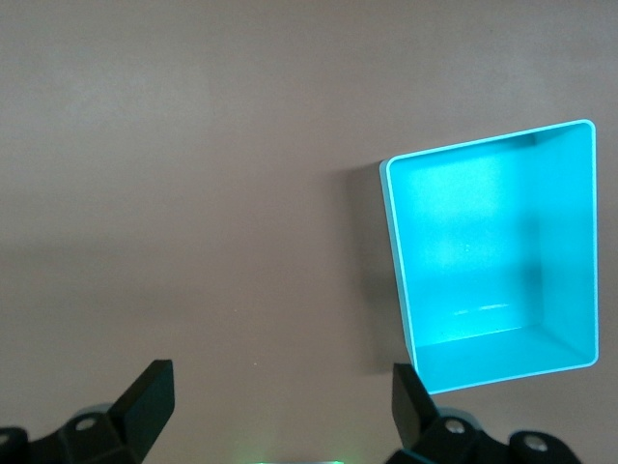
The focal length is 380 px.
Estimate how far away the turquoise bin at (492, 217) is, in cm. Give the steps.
Actual size: about 32.9 cm
Opposite edges: (485, 139), (521, 377)
Size in the image = sqrt((521 - 485)^2 + (377 - 139)^2) = 241 px
Distance = focal length * actual size / size in the image = 380 * 32.9 / 241 = 51.9 cm
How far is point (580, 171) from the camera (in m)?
0.461
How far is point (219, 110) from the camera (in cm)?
50.6
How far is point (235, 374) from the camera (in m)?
0.604
